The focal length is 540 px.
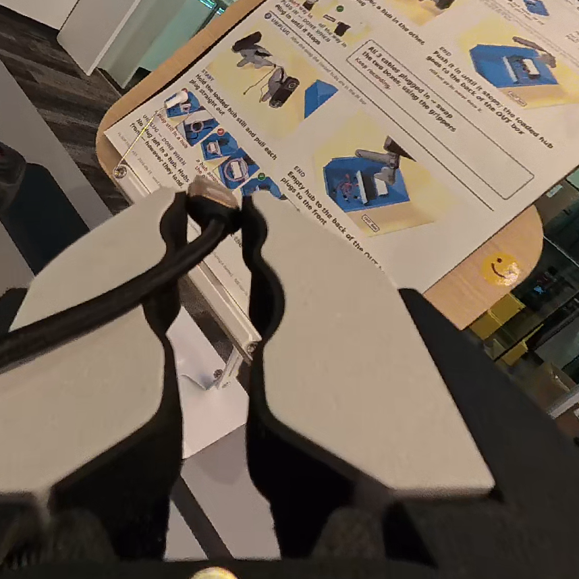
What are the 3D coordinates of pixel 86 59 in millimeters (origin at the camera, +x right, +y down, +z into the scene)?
(-1321, -1497, 3200)

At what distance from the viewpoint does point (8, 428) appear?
69 mm

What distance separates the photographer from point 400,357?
0.09 meters

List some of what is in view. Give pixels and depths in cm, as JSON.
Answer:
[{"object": "illustrated instruction sheet", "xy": [416, 82], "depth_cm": 43.6}]

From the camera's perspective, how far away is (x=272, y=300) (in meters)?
0.10

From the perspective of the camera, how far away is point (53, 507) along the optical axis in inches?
2.49

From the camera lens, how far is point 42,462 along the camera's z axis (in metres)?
0.07

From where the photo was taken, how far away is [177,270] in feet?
0.33

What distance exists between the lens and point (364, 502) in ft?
0.23

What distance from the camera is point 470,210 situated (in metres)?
0.41
